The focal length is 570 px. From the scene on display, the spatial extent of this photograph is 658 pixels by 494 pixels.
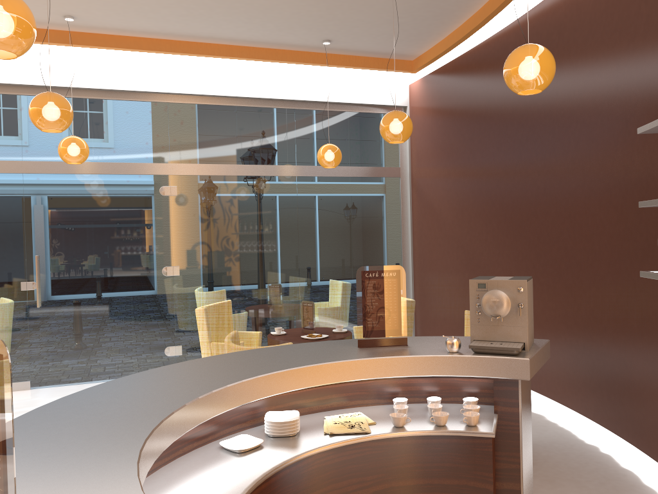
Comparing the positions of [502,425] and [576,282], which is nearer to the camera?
[502,425]

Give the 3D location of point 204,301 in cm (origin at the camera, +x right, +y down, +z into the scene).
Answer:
(-158, 69, 726)

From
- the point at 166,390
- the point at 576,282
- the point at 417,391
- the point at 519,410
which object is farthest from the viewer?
the point at 576,282

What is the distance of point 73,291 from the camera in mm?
6748

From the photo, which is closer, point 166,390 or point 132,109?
point 166,390

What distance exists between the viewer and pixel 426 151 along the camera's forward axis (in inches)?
302

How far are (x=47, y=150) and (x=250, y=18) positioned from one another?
9.31 feet

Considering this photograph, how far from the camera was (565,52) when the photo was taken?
16.2 feet

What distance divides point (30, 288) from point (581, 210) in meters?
5.91

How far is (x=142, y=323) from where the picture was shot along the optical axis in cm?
701

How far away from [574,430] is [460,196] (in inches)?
121

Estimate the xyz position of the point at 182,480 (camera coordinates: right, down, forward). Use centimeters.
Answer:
(-52, 83, 202)

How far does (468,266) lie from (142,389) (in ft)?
17.0

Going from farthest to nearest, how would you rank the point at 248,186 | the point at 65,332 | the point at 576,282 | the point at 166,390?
the point at 248,186
the point at 65,332
the point at 576,282
the point at 166,390

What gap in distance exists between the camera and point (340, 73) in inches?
304

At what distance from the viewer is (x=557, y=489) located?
3687 mm

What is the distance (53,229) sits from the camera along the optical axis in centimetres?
667

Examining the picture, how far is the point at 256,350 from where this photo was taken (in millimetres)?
2896

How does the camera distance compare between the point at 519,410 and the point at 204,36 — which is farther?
the point at 204,36

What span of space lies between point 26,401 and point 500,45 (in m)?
6.31

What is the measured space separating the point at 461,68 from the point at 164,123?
368 cm

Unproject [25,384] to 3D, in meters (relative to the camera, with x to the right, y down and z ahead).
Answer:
(-3.51, 1.58, 6.58)

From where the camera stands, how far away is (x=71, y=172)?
672 cm
